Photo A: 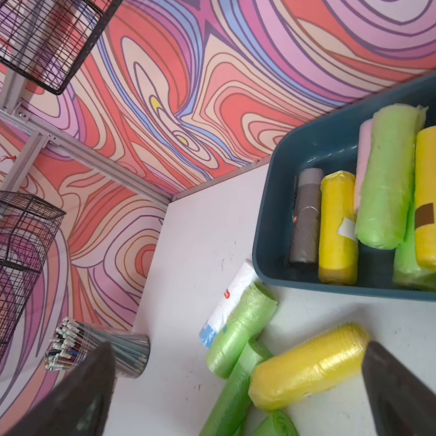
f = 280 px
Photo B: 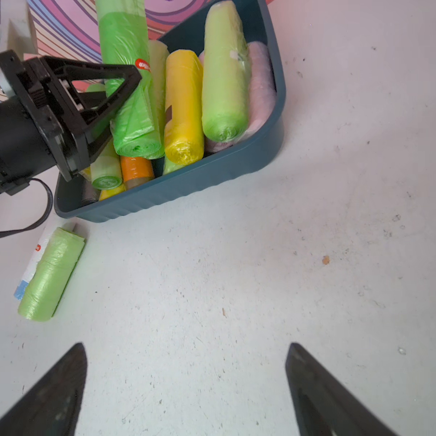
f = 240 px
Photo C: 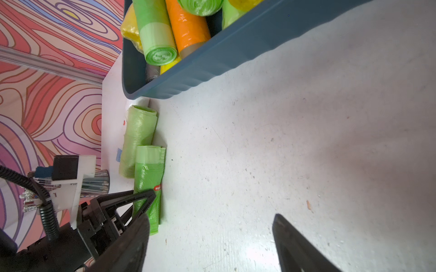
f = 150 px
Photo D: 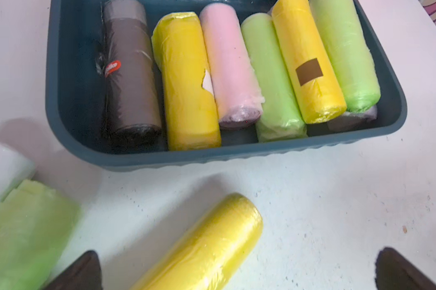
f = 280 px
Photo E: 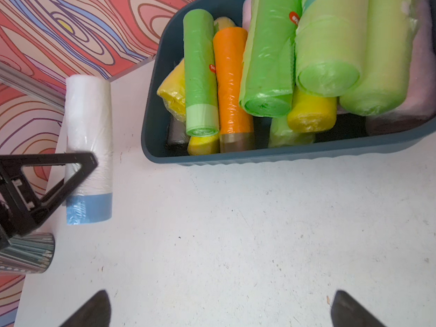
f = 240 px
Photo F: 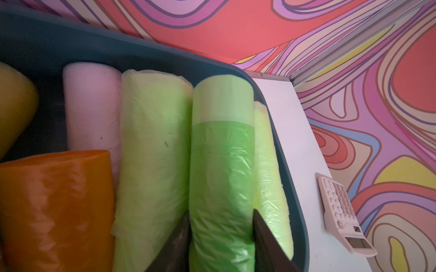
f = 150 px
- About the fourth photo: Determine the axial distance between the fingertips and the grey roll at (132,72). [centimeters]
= 19
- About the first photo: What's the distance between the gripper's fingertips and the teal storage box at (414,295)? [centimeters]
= 23
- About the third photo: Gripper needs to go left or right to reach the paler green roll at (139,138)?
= left
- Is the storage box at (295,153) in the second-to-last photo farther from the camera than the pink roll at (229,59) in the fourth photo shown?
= No.
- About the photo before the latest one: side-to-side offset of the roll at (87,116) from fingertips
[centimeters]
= 14 to the left
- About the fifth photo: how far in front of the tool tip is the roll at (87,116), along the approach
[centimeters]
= 19
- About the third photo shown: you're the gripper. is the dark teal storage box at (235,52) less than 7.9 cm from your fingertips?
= No.
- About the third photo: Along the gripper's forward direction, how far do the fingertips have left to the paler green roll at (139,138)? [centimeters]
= 19
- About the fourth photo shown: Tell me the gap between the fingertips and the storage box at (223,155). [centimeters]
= 12
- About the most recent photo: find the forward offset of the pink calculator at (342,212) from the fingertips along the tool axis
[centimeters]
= 17
